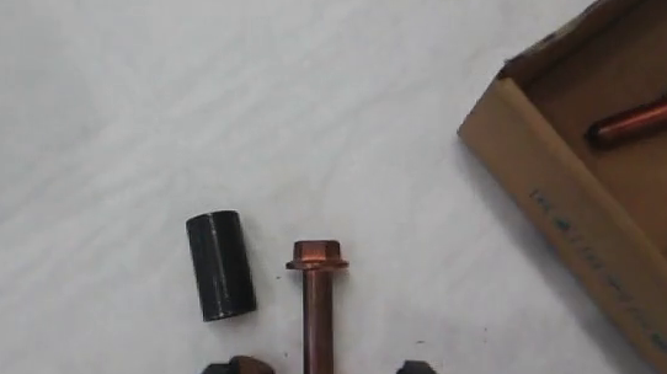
the black sleeve tip-to-tip length (metres): 0.034
true distance the box at (569,222) to the copper bolt at (315,351) (metres): 0.086
the black sleeve width, estimated (metres): 0.017
depth to the box (metres): 0.171
